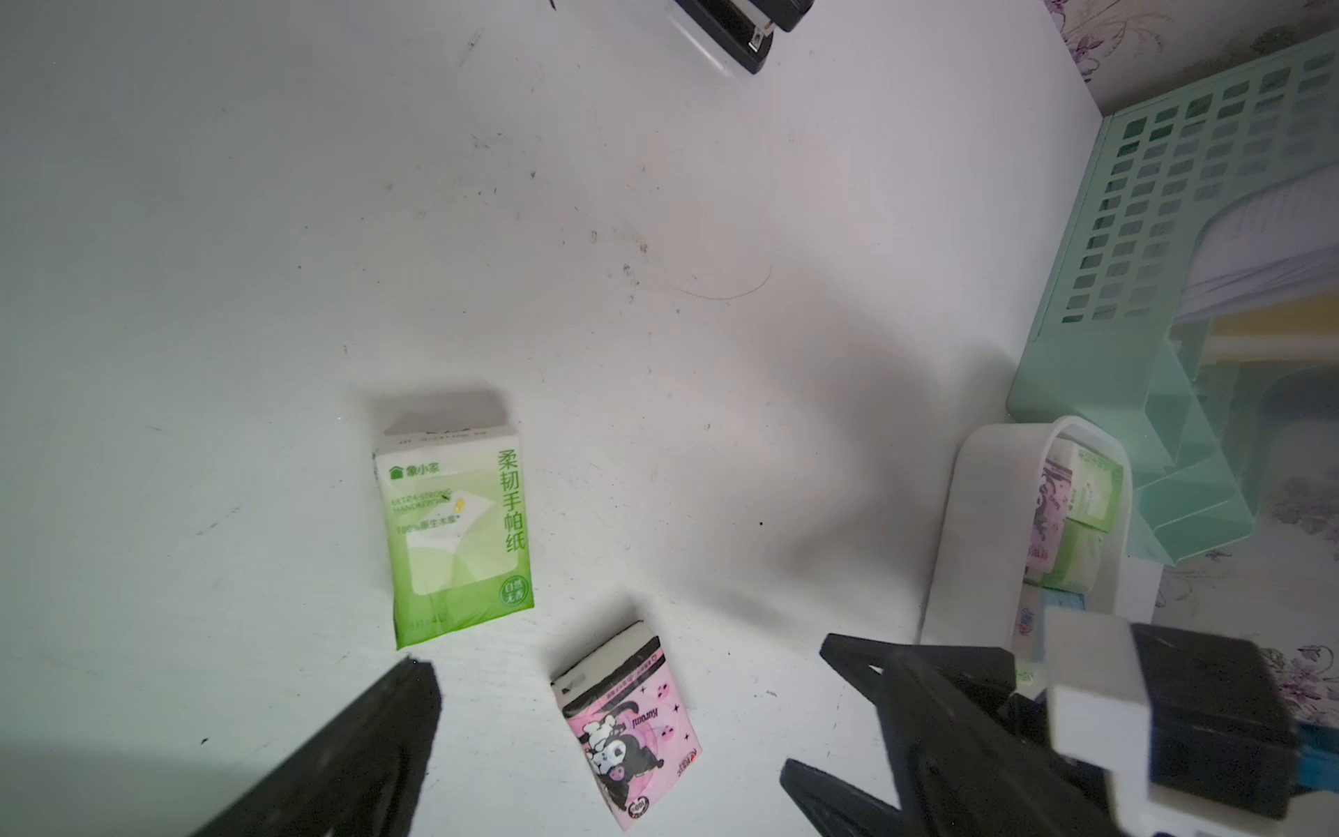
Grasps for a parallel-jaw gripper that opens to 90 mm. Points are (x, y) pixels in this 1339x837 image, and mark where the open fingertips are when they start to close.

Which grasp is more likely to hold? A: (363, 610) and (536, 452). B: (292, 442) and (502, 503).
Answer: A

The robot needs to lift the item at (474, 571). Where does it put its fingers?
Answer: [[360, 541], [542, 506]]

